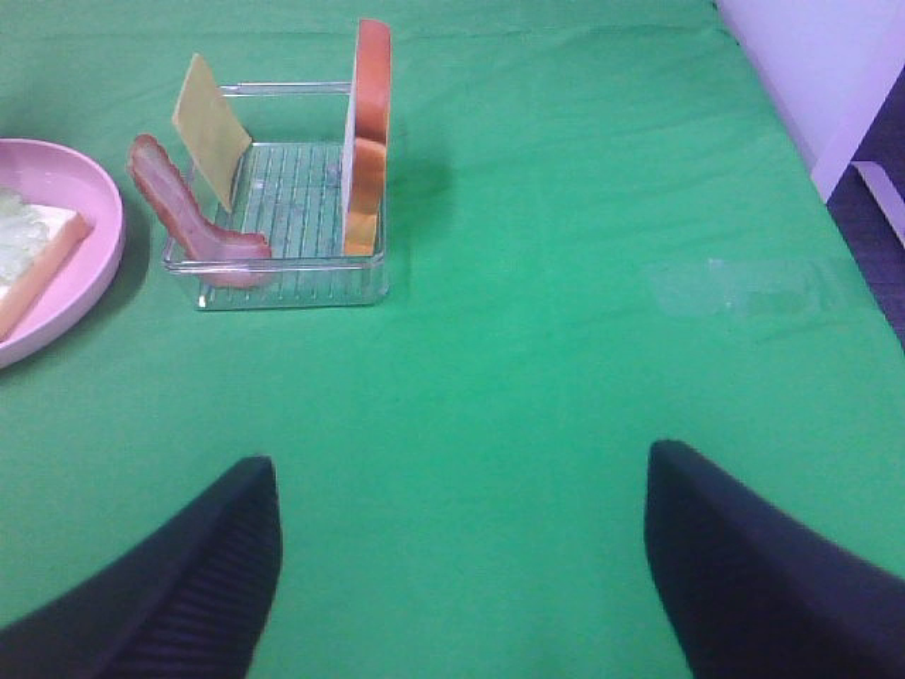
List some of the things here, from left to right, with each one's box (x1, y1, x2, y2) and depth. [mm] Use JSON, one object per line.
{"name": "pink plate", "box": [0, 139, 124, 368], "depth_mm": 519}
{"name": "bread slice", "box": [0, 205, 90, 341], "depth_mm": 477}
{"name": "bread slice", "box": [342, 18, 392, 256], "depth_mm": 419}

